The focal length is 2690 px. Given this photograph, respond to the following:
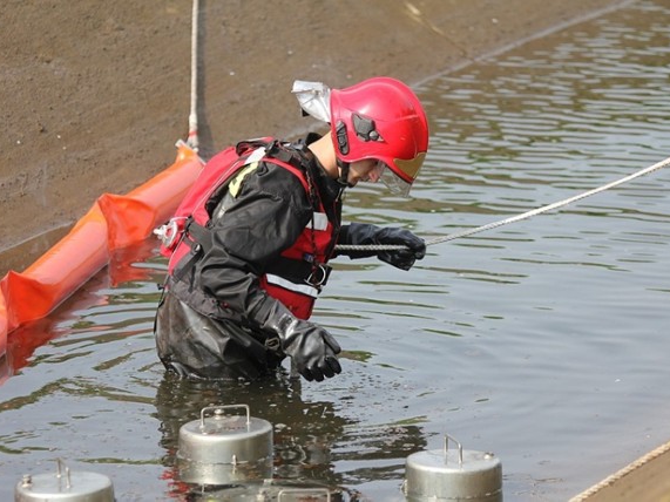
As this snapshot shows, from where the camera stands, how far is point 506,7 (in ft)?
102

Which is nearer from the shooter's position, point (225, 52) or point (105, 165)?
point (105, 165)

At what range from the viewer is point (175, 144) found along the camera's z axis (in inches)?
862

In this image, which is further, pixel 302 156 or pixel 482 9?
pixel 482 9

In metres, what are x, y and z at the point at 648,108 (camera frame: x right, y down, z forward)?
(2.82, -1.28, 24.21)

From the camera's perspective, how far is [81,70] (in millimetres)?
22484

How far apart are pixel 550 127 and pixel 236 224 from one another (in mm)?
11997

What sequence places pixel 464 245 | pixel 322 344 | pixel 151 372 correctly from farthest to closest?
pixel 464 245 > pixel 151 372 > pixel 322 344

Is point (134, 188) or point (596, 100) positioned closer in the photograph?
point (134, 188)

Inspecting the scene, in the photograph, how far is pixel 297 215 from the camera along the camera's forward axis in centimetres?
1173

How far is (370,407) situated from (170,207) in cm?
688

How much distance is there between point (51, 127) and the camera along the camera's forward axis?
68.8ft

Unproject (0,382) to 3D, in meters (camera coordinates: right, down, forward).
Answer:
(-1.69, 0.67, 13.56)

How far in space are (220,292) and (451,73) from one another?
51.9 feet

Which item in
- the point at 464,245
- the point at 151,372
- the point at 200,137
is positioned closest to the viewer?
the point at 151,372

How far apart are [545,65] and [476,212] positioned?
362 inches

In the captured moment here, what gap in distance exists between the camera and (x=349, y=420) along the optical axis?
12244 millimetres

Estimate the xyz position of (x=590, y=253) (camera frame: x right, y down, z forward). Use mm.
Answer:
(1633, 19, 17165)

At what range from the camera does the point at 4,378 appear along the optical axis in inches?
539

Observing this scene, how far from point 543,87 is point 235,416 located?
624 inches

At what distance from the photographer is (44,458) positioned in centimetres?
1147

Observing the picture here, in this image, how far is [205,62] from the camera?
24.4 metres

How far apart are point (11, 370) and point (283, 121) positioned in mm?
9779
